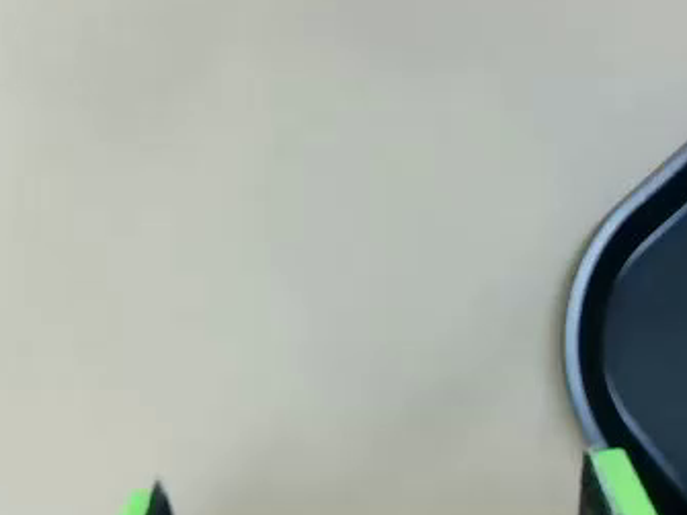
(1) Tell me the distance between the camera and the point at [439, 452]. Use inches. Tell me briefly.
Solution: It's about 9.3 inches away.
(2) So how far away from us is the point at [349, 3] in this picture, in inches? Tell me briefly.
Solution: Looks like 10.3 inches.
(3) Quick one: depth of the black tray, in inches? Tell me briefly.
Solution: Somewhere near 9.0 inches.
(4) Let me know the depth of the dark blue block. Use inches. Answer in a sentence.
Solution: This image doesn't seem to have a dark blue block in it.
